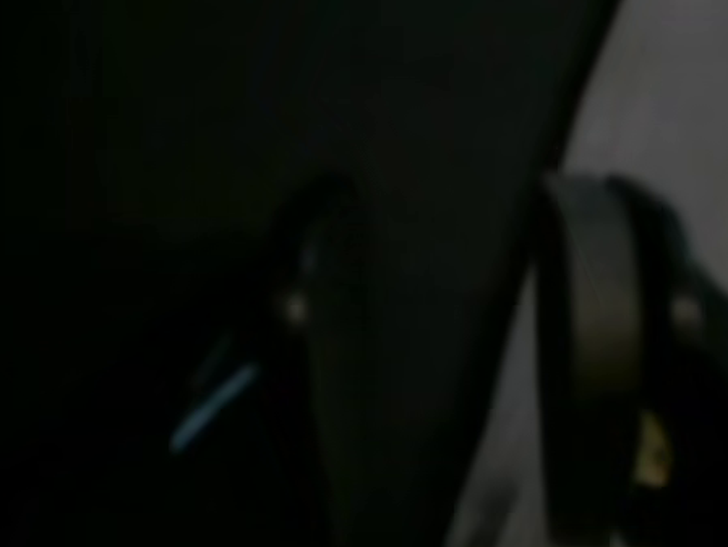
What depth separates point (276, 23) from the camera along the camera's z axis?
0.592 ft

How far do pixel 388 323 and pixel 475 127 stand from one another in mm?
47

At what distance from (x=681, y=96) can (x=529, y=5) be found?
42mm

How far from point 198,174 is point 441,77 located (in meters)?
0.054

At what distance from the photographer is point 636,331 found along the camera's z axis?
0.280 feet

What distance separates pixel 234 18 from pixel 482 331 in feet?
0.274

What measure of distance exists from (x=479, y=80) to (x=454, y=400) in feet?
0.232

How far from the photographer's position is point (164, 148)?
18.1 cm

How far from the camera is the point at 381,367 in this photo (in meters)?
0.194

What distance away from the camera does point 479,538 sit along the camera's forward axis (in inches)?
7.95

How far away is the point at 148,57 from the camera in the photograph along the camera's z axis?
17.8 centimetres

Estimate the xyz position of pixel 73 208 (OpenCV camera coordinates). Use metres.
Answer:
(-0.056, -0.013, 0.180)

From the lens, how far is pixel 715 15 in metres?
0.194

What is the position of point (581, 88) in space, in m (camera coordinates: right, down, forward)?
(0.049, -0.041, 0.192)

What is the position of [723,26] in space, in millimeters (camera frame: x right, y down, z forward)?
(83, -57, 195)

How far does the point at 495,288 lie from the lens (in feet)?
0.639

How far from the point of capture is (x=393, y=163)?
0.188 m

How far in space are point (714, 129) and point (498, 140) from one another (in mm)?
53
